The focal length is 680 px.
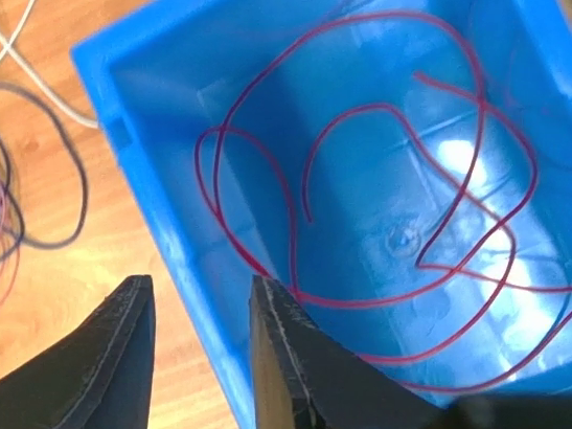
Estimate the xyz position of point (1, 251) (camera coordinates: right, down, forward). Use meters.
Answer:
(-0.163, 0.021, 0.370)

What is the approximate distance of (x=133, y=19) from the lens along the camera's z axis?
23.3 centimetres

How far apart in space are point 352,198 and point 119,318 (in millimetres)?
235

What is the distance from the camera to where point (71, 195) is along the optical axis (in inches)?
14.20

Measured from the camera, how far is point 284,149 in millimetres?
339

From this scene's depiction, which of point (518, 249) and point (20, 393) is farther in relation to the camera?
point (518, 249)

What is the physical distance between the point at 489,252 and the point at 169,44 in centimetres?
17.9

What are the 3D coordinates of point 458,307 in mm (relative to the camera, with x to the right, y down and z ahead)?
(81, 44, 335)

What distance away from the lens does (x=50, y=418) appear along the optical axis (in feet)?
0.229

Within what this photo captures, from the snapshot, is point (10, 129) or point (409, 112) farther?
point (10, 129)

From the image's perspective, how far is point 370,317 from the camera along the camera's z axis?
341 mm

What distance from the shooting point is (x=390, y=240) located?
0.336 metres

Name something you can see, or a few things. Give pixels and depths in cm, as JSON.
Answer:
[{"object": "bin", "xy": [115, 122], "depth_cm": 23.9}]

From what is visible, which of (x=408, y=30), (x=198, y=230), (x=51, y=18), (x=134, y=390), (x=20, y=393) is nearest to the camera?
(x=20, y=393)

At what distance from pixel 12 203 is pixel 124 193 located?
2.72 inches

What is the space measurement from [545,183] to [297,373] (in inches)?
9.78

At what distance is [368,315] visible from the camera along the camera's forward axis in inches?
13.42

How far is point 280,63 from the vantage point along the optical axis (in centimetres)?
33.5
